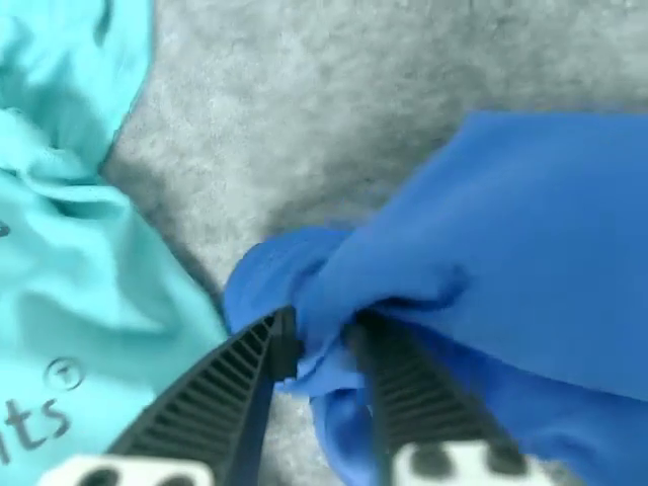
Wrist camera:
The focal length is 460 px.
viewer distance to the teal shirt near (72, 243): 16.7 cm
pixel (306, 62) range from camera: 18.7 cm
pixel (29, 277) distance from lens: 15.7 cm
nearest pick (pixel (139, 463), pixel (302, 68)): pixel (139, 463)
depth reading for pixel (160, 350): 17.4 cm
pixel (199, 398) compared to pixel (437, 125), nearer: pixel (199, 398)
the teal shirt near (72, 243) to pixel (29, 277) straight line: 1.8 cm
